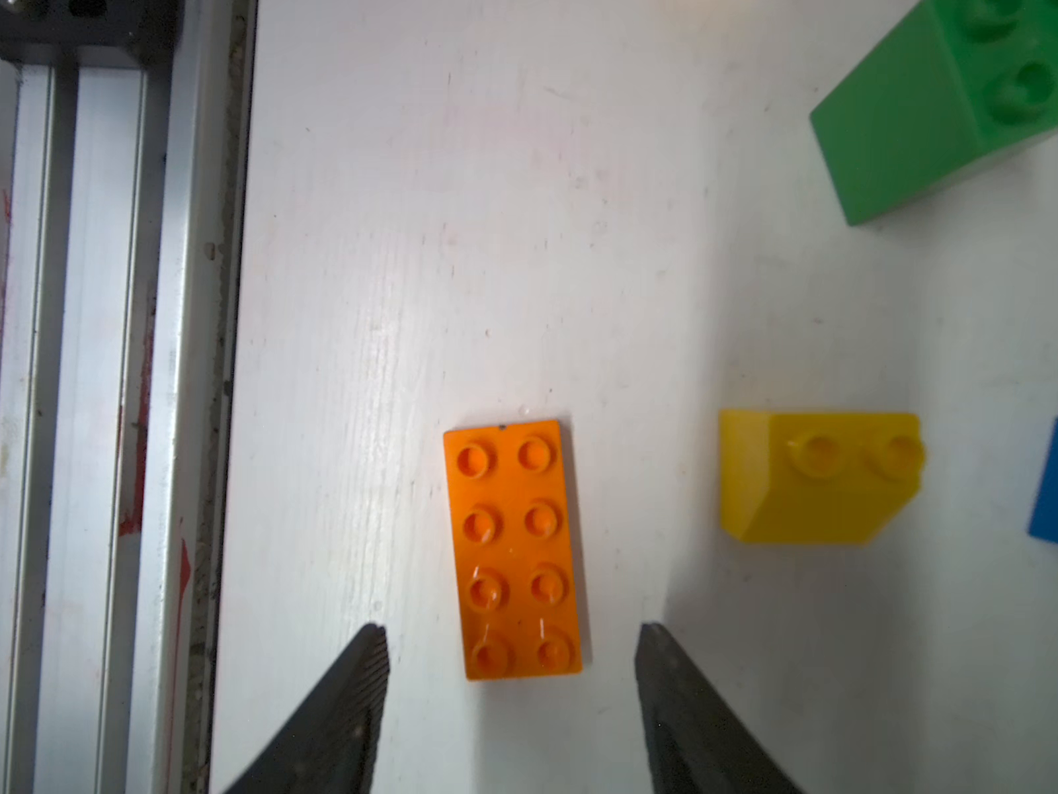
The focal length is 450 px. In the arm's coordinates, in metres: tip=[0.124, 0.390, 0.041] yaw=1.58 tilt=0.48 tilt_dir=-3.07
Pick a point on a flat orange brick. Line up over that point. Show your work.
Flat orange brick: pixel (515, 550)
Going straight down, the gripper lands at: (513, 594)
Gap right in the image ≈ 0.000 m
Gap up in the image ≈ 0.011 m
Image right, in the arm's axes = (cos(yaw), sin(yaw)) = (cos(1.58), sin(1.58)) = (-0.009, 1.000)
Image up, in the arm's axes = (-sin(yaw), cos(yaw)) = (-1.000, -0.009)
Move = gap right · image right + gap up · image up = 0.000 · (-0.009, 1.000) + 0.011 · (-1.000, -0.009) = (-0.011, 0.000) m
Goal = tip + move = (0.124, 0.390) + (-0.011, 0.000) = (0.113, 0.390) m
Distance to move = √((-0.011)² + 0.000²) = 0.011 m
Lined up before moving (within 0.02 m)? 0.011 < 0.02, so yes
